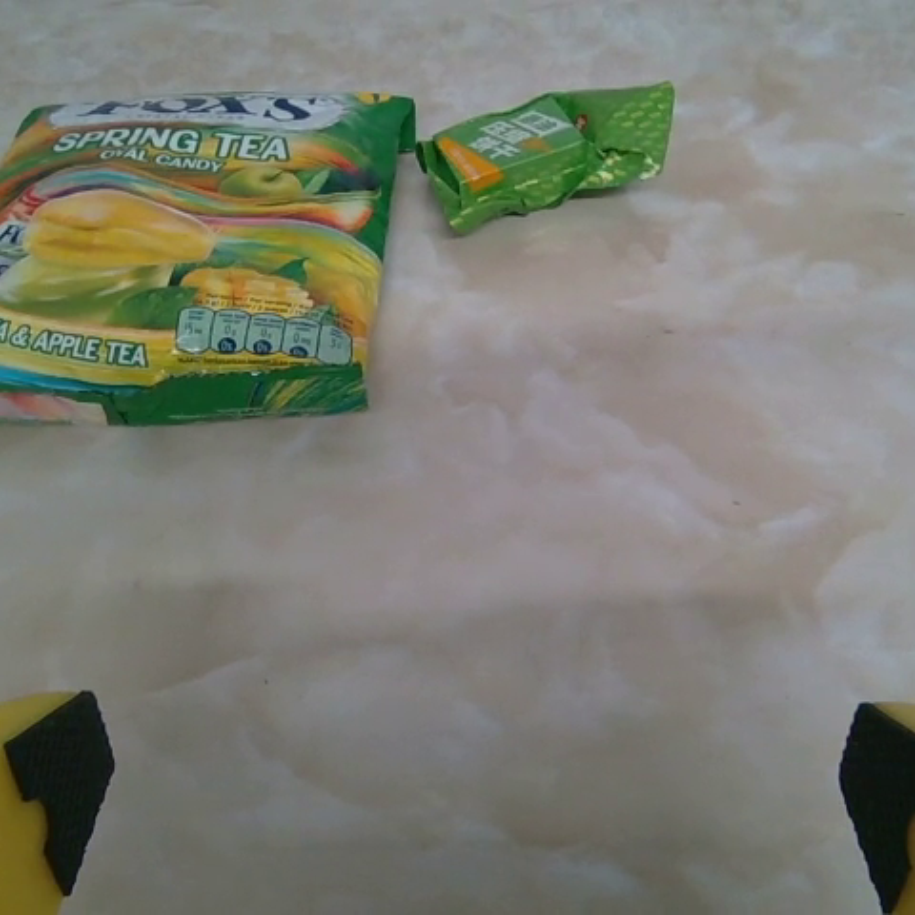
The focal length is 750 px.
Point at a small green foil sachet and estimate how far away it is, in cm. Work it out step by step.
Pixel: (521, 161)
Edge pixels: (432, 186), (672, 113)
Size in the image = √((672 − 432)² + (186 − 113)²) = 251 px
Actual size ≈ 7.6 cm
Distance from the camera = focal length × actual size ÷ size in the image = 750 × 7.6 ÷ 251 = 22.7 cm
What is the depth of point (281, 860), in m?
0.133
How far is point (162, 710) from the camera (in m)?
0.150
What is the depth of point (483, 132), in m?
0.234
